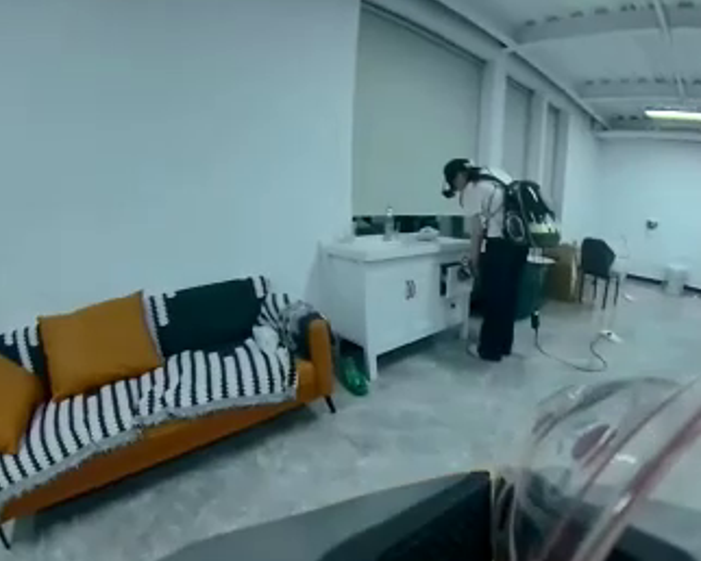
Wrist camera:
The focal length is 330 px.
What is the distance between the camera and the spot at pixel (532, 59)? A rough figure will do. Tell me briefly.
Approximately 2.7 meters.

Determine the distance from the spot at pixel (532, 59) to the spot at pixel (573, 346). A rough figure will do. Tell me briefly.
About 3.0 meters, straight-line.

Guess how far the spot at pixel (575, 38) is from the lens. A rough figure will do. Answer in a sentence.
I'd say 2.0 meters.

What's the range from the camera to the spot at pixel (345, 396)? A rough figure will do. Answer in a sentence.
Its depth is about 1.9 meters.

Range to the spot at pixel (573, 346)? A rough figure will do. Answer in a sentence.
I'd say 2.1 meters.

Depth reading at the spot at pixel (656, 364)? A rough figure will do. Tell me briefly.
Roughly 1.6 meters.

